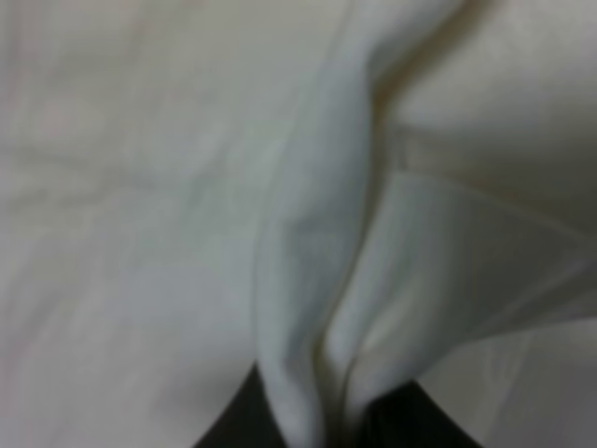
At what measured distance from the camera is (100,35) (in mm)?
166

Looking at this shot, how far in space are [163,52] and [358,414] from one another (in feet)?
0.411

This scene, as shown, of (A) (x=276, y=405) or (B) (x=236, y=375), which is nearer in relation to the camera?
(A) (x=276, y=405)

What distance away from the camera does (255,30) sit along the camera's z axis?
0.176 metres

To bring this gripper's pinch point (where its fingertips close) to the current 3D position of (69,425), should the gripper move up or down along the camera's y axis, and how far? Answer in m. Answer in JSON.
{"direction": "down", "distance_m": 0.035}

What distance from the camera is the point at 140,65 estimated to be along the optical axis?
17.3 centimetres

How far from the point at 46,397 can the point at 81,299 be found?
0.034 metres

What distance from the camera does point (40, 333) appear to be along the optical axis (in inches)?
7.18

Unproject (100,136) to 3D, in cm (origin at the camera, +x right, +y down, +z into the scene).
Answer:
(-6.0, -2.8, 17.3)

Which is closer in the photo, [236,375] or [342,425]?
[342,425]

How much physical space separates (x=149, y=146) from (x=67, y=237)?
0.127ft

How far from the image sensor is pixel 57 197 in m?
0.175

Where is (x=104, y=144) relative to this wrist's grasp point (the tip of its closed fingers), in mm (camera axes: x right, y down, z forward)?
(-64, -56, 55)

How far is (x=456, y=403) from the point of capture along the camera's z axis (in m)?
0.190

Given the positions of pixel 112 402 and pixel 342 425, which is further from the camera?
pixel 112 402

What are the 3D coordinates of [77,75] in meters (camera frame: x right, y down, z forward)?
(-0.065, -0.045, 0.168)

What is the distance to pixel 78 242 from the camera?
0.180 m

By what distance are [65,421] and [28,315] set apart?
0.127 feet

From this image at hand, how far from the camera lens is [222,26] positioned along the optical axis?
174mm

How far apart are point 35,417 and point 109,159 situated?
0.290 feet

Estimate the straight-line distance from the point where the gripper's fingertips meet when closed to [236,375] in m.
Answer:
0.078

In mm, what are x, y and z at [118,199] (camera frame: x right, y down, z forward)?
(-57, -9, 180)

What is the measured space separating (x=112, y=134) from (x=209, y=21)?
0.046m

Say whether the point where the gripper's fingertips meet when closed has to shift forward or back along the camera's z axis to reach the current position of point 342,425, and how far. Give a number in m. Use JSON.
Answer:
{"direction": "back", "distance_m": 0.023}

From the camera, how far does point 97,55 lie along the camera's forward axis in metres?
0.168
